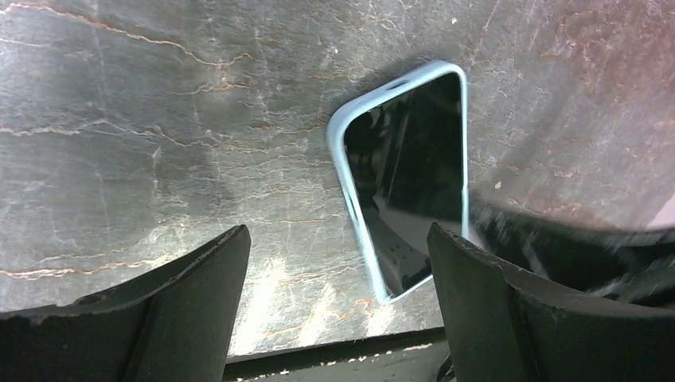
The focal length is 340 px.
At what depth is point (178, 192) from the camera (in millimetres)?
139

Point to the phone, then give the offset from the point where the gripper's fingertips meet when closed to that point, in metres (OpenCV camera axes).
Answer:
(414, 171), offset (0.042, -0.030, 0.043)

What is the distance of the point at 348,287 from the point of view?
22.9 centimetres

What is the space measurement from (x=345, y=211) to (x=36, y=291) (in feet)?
0.449

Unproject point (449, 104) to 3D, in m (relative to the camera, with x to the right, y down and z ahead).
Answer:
(0.056, -0.046, 0.182)

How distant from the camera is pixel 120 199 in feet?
0.424

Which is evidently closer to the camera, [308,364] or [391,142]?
[391,142]

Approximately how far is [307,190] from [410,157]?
0.192 ft

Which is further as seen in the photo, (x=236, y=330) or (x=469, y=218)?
(x=469, y=218)

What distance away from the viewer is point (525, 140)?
0.245m

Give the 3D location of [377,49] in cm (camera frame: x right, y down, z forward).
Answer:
(1.5, -6.3, 15.1)

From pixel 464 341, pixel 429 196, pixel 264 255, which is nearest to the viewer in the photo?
pixel 464 341

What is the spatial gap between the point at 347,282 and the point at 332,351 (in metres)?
0.073

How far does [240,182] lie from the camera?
15.1cm

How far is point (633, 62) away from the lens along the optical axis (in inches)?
10.41

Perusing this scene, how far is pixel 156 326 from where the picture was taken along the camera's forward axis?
0.074 metres

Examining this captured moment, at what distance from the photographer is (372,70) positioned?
0.508ft

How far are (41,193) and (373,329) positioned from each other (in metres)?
0.230
